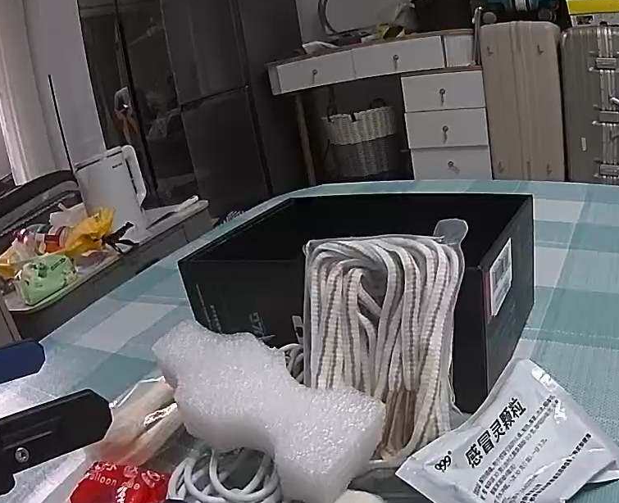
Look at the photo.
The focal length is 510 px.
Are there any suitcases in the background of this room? Yes, there are suitcases standing at the back right.
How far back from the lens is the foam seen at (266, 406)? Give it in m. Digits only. 0.158
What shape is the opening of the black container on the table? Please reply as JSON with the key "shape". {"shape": "rectangular"}
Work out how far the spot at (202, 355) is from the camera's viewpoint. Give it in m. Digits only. 0.180
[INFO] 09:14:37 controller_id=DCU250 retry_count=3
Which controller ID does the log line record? DCU250
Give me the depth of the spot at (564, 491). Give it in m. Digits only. 0.136
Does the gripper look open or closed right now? The gripper looks open, with a gap between its two jaws at the left edge.
